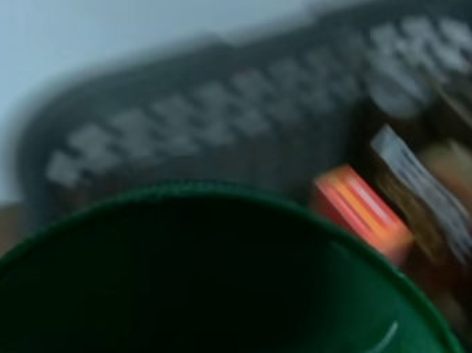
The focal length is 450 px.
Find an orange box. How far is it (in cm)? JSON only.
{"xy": [348, 202], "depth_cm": 36.5}
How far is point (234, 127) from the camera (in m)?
0.415
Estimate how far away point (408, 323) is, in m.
0.069
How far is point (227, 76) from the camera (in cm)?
37.4
